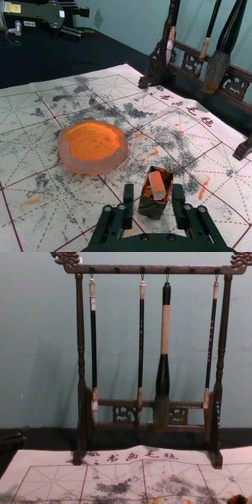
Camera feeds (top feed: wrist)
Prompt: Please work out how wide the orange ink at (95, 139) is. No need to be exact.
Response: 0.07 metres

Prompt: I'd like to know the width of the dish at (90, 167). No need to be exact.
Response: 0.09 metres

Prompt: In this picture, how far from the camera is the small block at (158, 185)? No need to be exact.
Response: 0.19 metres

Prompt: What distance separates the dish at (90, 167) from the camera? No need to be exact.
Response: 0.25 metres

